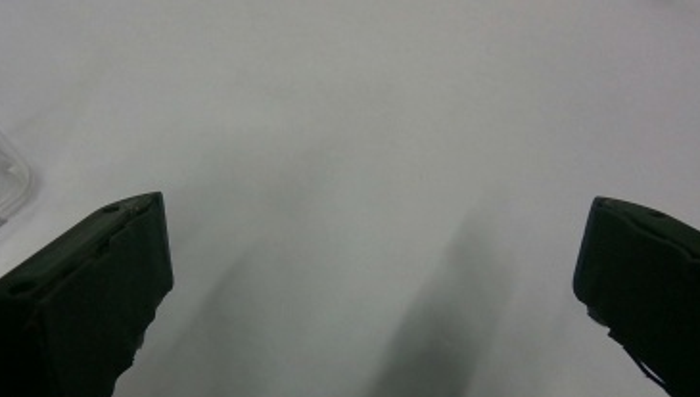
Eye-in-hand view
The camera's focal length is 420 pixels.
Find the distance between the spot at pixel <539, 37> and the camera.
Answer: 8 in
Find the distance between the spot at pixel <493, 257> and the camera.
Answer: 5 in
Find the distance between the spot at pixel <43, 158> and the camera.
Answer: 5 in
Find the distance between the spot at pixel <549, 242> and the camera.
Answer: 6 in
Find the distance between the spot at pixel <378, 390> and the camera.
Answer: 4 in
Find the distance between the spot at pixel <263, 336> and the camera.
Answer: 4 in
